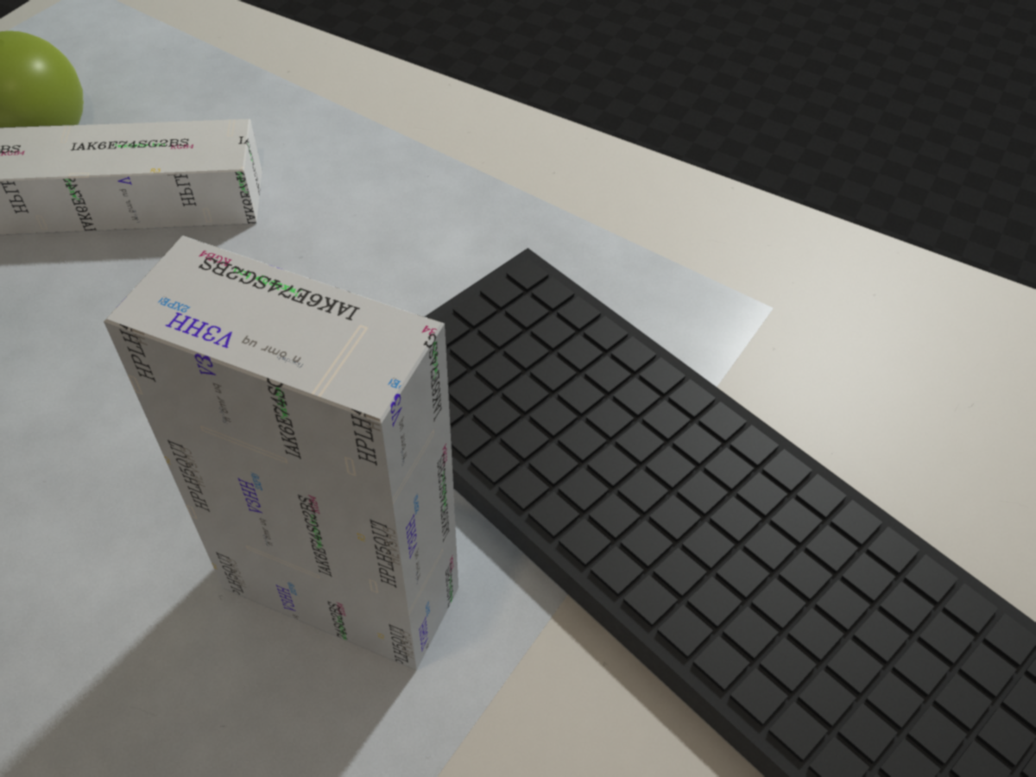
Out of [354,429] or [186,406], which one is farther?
[186,406]

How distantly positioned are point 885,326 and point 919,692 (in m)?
0.212

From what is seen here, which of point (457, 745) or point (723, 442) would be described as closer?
point (457, 745)

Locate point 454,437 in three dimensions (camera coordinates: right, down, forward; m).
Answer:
(-0.030, 0.023, 0.474)

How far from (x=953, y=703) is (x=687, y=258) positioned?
10.79 inches

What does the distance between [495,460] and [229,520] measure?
5.13 inches

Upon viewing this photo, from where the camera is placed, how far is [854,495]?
46.2 centimetres

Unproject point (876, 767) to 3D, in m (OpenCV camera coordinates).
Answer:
(0.136, 0.144, 0.387)

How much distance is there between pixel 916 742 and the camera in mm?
392

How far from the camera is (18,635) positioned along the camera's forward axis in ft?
1.401

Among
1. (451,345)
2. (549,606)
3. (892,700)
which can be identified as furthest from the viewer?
(451,345)

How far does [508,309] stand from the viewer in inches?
20.65

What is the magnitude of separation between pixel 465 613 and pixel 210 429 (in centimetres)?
15.6

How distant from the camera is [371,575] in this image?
36.7 cm

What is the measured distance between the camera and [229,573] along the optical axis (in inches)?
16.75

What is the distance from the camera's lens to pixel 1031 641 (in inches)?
16.40

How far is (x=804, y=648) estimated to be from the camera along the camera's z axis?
0.415 m
